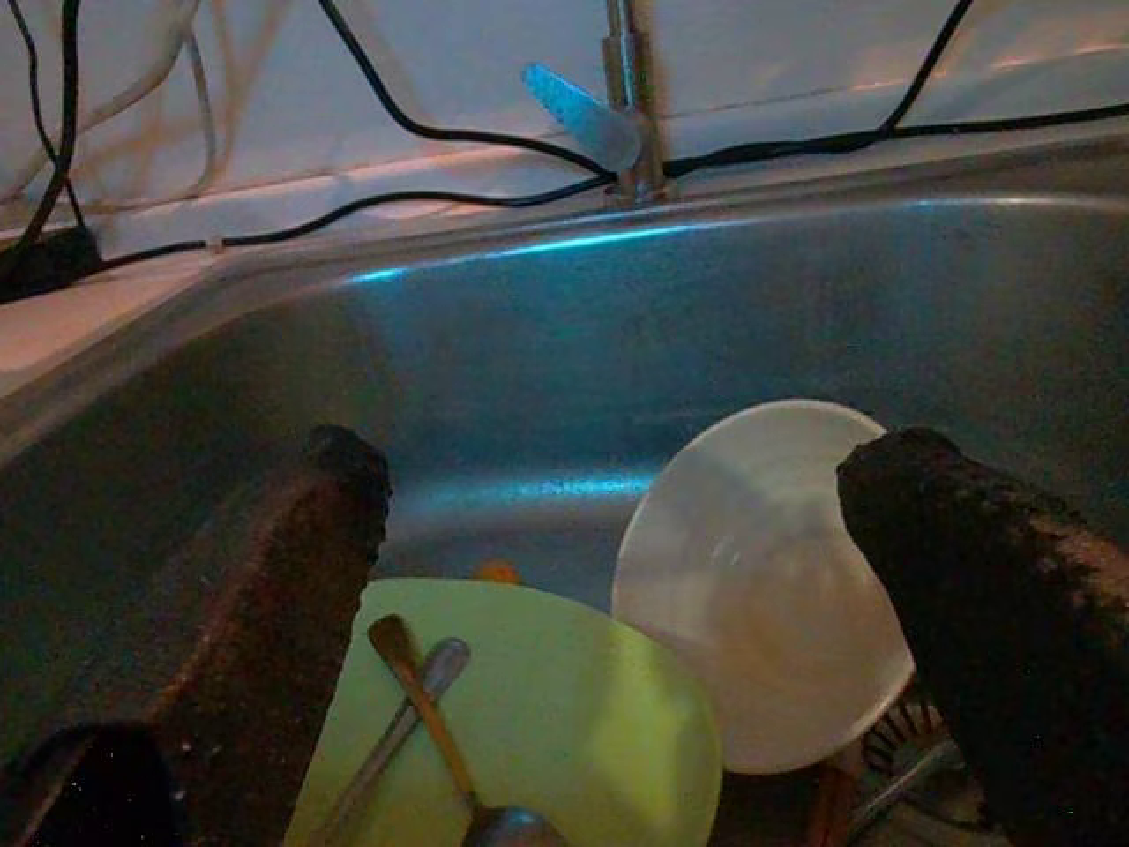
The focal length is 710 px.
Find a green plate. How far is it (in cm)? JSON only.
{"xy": [545, 724], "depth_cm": 30.6}
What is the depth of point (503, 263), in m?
0.396
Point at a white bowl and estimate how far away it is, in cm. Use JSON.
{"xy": [761, 581], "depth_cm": 32.9}
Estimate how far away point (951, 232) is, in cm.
34.1
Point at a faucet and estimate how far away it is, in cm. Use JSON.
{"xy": [618, 89], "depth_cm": 38.5}
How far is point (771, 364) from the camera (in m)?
0.395
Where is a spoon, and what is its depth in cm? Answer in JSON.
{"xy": [447, 747], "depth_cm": 30.4}
